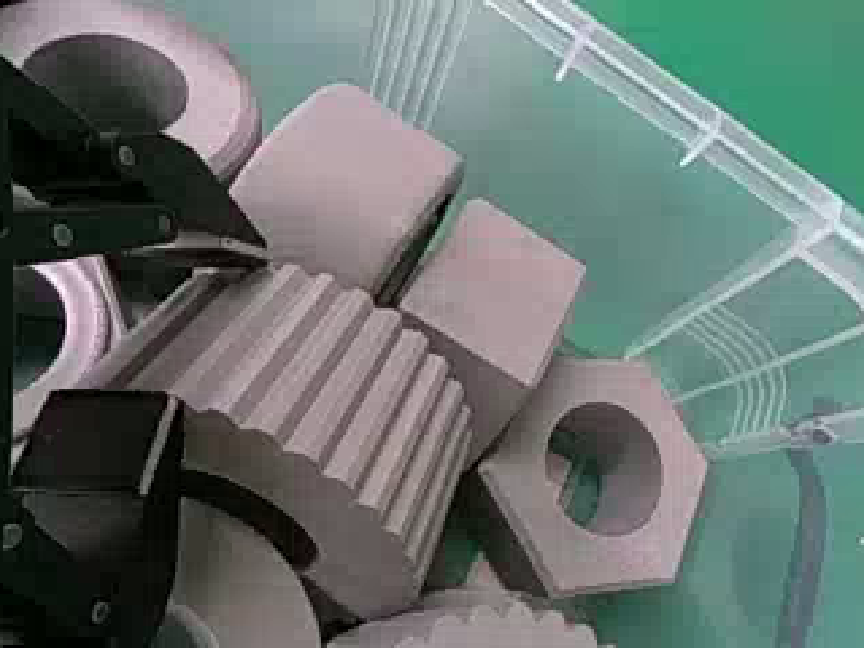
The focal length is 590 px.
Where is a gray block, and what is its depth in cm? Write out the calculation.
Pixel: (490, 298)
Opposite edges: (414, 283), (541, 374)
Apparent size = √((541 - 414)² + (374 - 283)²) = 156 px
Real size ≈ 4.7 cm
Depth = focal length · real size / apparent size = 590 · 4.7 / 156 = 17.8 cm
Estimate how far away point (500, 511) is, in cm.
20.1
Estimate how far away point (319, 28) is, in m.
0.209
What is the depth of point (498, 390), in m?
0.178
